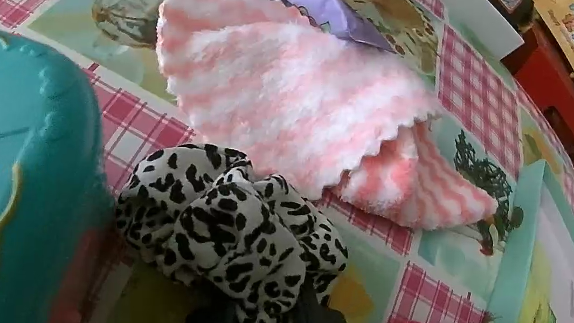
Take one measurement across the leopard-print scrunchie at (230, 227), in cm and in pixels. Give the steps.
Actual size ≈ 6.8 cm
Edge pixels: (146, 156), (299, 298)
Apparent size = √((299 − 146)² + (298 − 156)²) = 209 px
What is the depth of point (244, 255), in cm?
9.6
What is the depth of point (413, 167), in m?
0.136
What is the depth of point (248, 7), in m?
0.150
